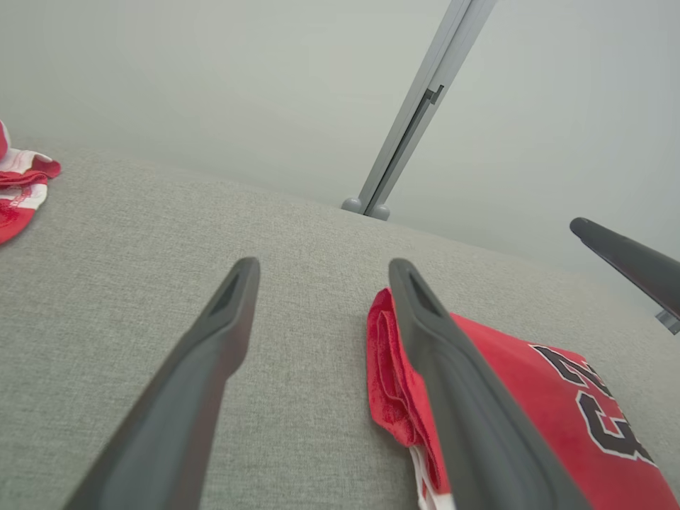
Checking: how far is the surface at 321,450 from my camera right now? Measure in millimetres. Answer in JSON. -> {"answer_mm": 198}
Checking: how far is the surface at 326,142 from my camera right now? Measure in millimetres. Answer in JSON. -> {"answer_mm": 654}
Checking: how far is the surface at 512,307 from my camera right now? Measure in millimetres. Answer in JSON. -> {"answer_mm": 384}
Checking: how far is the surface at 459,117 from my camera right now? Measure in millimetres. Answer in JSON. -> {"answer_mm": 649}
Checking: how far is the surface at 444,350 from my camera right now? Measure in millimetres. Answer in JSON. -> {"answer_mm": 73}
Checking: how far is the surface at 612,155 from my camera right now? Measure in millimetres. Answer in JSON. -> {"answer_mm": 715}
